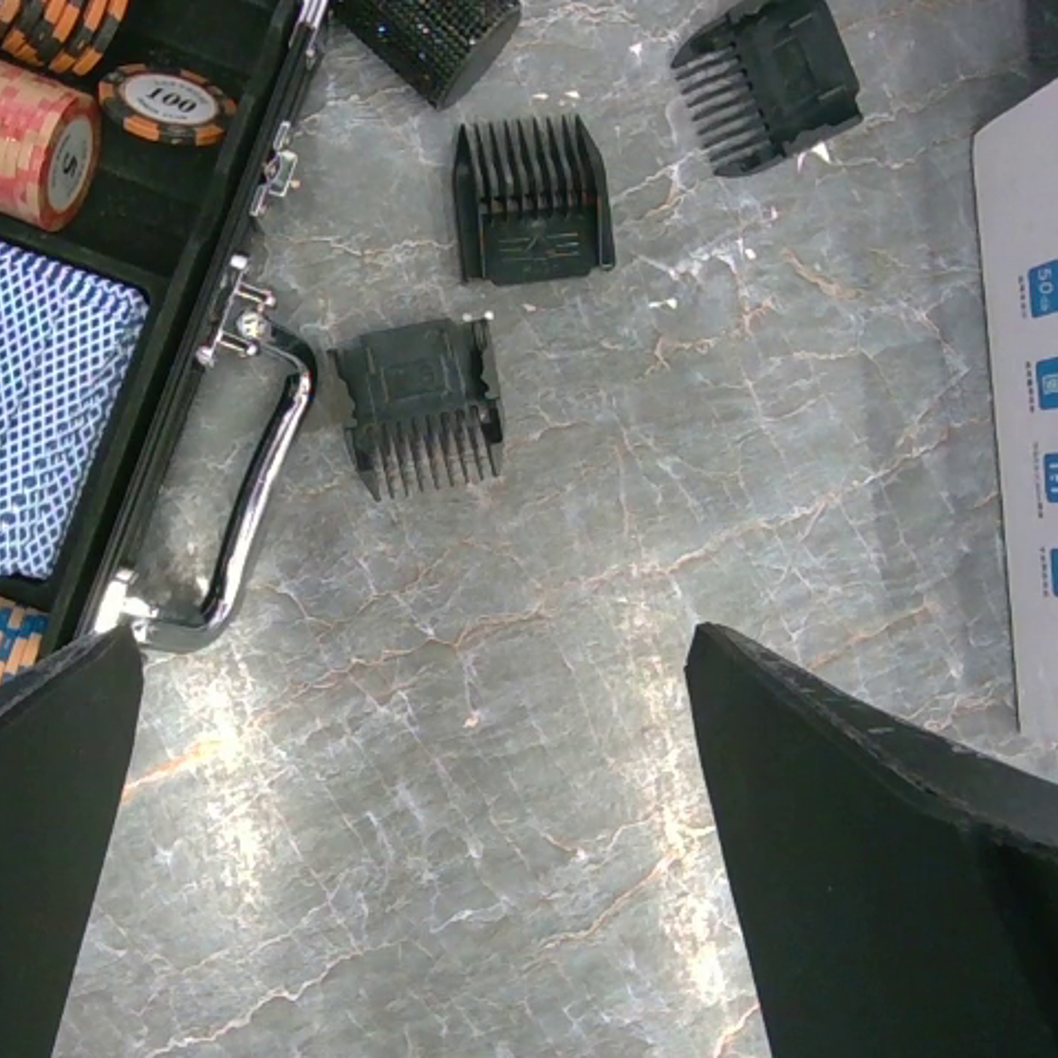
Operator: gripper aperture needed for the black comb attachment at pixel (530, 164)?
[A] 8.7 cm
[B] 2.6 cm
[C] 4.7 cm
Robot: [C] 4.7 cm
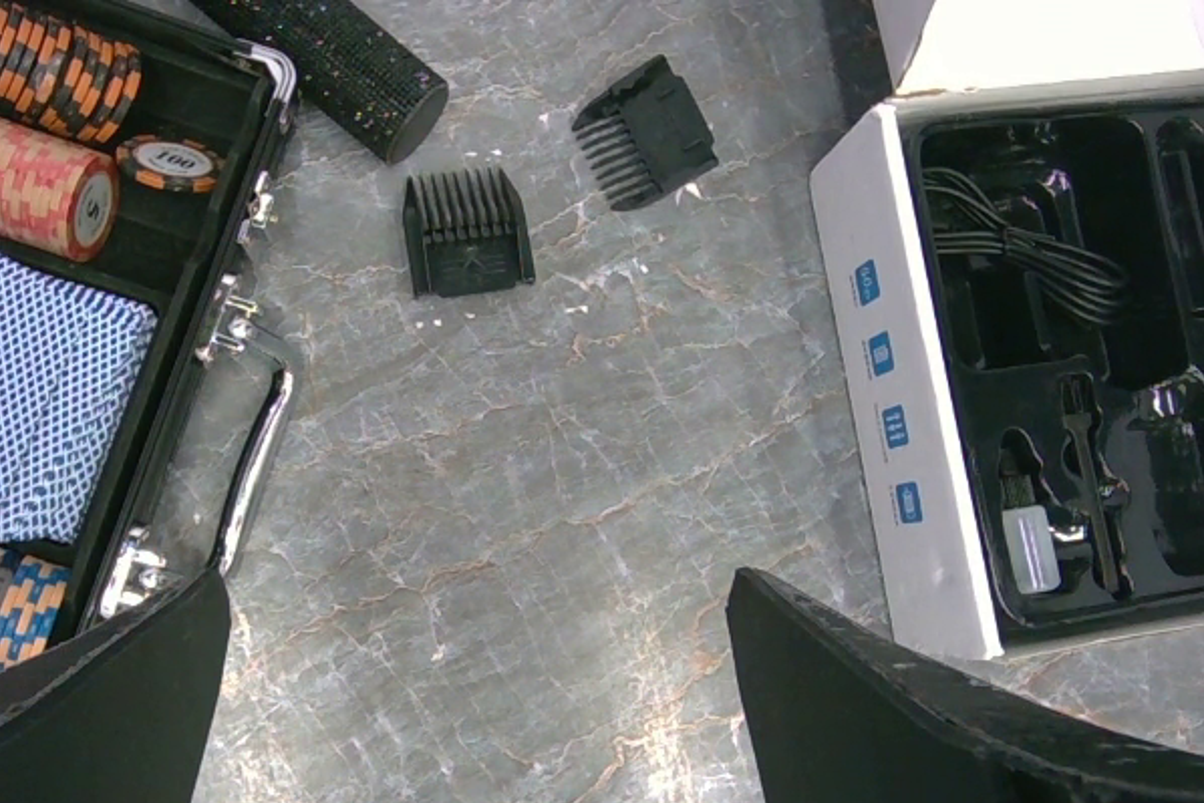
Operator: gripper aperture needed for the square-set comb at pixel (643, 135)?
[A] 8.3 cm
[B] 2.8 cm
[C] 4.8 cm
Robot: [C] 4.8 cm
